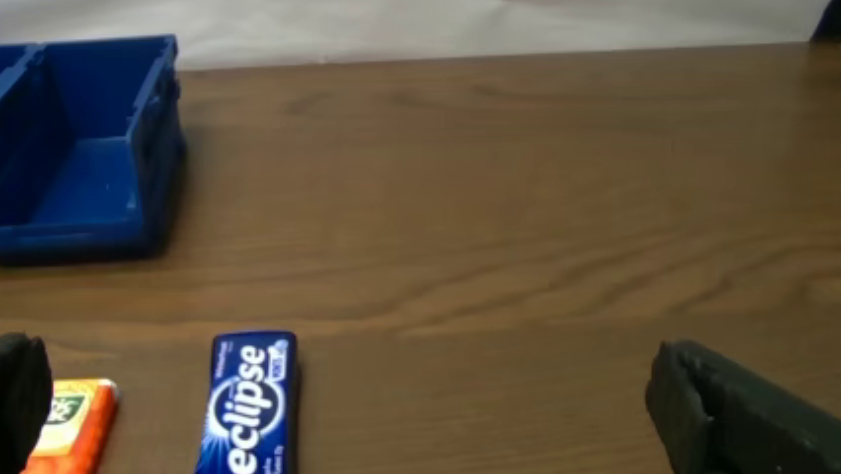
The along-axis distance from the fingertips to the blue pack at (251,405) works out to 10.7 cm.
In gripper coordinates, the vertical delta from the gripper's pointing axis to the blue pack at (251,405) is 14.5 cm down.
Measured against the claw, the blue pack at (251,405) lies left.
